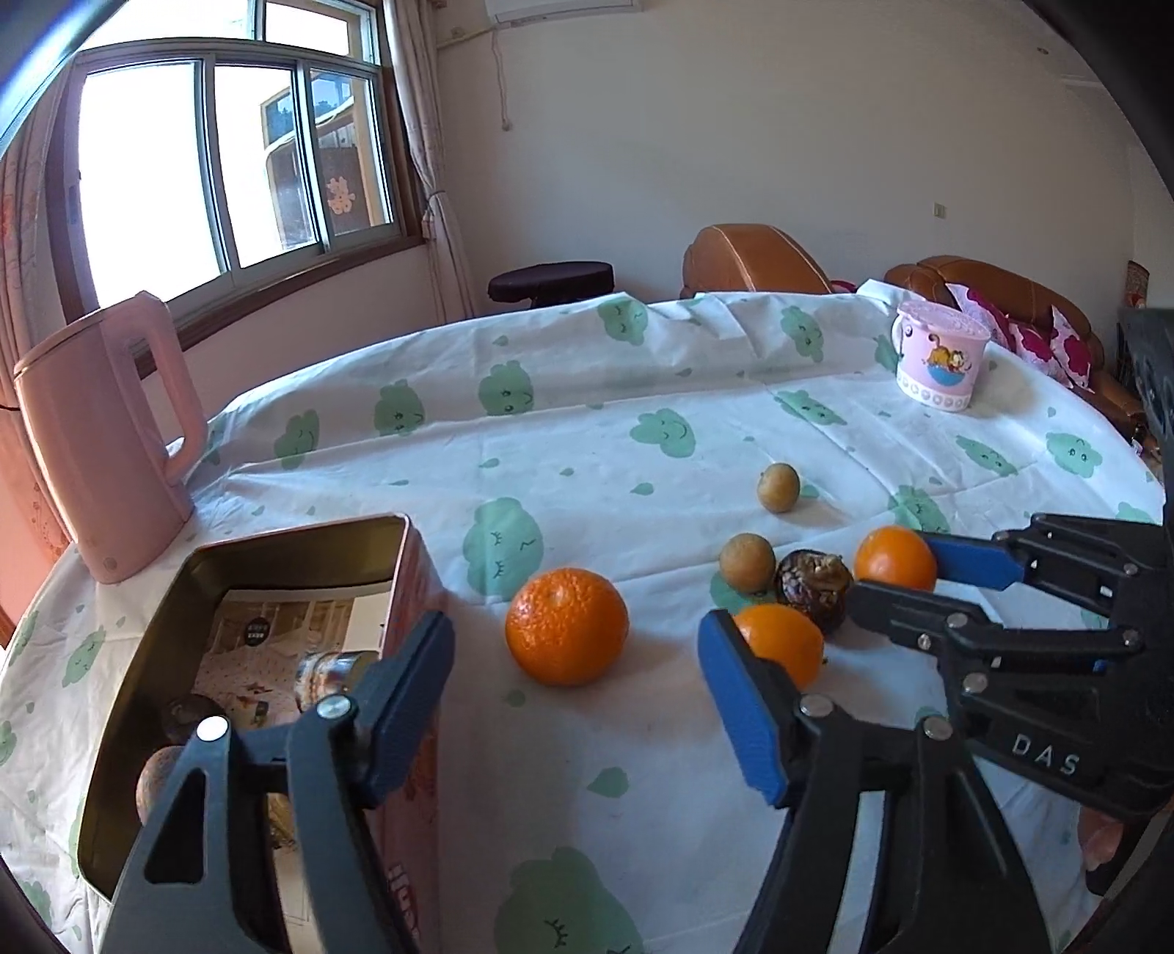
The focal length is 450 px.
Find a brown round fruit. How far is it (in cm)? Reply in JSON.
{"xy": [748, 558], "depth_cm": 18.2}
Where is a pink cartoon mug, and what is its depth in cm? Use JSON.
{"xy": [939, 343], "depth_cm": 27.8}
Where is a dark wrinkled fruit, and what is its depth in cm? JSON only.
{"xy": [813, 581], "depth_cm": 16.6}
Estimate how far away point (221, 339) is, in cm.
90.8
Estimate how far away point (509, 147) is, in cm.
181.7
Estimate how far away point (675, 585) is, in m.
0.20
